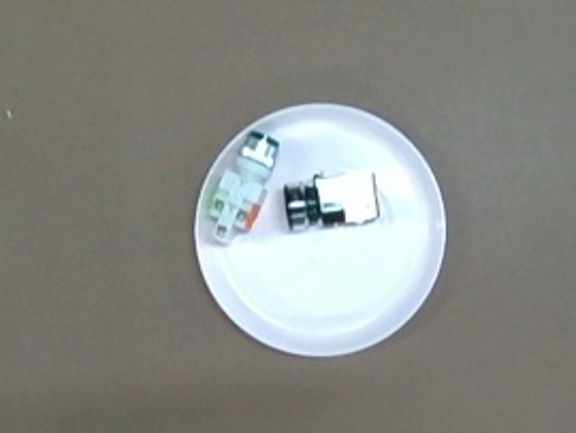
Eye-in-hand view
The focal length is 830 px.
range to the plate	62.7 centimetres
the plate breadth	18.4 centimetres
